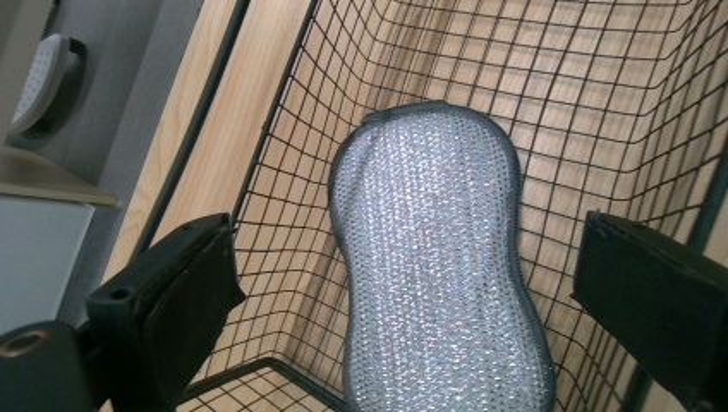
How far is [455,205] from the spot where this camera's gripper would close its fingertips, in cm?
7.6

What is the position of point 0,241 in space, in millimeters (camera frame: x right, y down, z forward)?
(-1006, 97, 1026)

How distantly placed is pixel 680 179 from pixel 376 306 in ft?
0.481

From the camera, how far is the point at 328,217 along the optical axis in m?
0.230

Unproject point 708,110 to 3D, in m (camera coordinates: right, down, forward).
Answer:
(0.148, -0.041, 0.159)

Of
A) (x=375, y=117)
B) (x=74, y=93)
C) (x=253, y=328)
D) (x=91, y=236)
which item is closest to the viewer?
(x=375, y=117)

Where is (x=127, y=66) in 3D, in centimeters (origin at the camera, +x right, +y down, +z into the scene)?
(-84.3, -50.1, 131.8)

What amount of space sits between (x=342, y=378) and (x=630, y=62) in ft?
0.687

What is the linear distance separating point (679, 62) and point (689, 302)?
0.155 meters

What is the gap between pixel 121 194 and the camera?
4.112ft

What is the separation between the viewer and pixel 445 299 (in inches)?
6.86

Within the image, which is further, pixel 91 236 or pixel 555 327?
pixel 91 236

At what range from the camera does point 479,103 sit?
20.0 cm

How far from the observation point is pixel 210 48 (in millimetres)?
301

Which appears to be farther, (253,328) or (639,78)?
(253,328)

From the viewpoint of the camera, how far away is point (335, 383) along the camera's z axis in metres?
0.212

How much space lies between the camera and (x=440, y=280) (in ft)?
0.579

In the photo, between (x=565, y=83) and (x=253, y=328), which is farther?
(x=253, y=328)

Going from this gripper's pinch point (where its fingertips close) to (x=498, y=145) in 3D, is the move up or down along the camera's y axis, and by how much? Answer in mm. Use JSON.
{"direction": "up", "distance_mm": 38}

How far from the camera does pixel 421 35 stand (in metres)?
0.218

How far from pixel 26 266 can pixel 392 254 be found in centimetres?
137.3

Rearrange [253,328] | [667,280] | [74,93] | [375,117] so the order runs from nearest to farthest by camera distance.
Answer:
[667,280] → [375,117] → [253,328] → [74,93]

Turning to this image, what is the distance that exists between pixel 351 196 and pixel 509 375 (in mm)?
112

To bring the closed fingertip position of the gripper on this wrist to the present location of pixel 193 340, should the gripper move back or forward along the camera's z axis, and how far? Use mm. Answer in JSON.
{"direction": "back", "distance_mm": 43}

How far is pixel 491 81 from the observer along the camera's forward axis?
0.199m

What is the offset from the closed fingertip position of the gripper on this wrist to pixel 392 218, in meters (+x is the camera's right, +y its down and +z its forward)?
(0.005, -0.001, 0.075)

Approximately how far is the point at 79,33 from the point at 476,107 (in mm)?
1851
